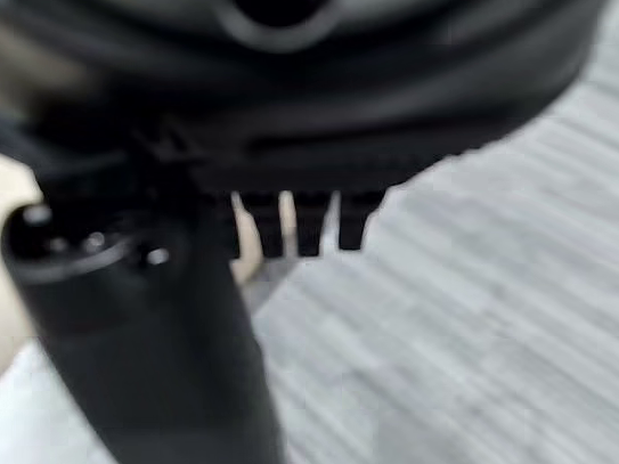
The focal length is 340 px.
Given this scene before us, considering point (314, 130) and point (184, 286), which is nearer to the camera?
point (314, 130)

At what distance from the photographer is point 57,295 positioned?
0.215 ft

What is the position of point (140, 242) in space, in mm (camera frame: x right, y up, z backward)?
(-35, -2, -71)

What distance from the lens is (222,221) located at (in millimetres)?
105

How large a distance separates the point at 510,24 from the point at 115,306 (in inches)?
3.15

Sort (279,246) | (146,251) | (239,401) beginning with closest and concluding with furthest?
(146,251), (239,401), (279,246)

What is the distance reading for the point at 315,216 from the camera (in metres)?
0.127

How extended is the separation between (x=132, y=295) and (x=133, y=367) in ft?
0.063

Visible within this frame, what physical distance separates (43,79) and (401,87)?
0.050 metres

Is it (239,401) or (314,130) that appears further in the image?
(239,401)

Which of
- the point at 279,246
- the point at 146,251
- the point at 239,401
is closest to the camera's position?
the point at 146,251

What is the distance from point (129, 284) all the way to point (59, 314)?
0.049 ft

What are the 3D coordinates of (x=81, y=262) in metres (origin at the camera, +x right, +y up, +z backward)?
(-0.044, -0.006, -0.065)

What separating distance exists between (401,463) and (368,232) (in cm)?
39.1

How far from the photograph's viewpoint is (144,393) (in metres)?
0.080

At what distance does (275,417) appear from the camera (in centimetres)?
11.4

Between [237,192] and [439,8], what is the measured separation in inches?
2.00

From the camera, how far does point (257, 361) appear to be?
4.05 inches

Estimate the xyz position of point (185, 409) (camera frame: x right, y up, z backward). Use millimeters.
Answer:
(-32, -46, -86)

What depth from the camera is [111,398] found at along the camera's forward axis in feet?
0.260

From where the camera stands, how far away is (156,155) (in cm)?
6.3

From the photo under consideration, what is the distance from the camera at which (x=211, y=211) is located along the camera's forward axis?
86 millimetres

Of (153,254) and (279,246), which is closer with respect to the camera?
(153,254)
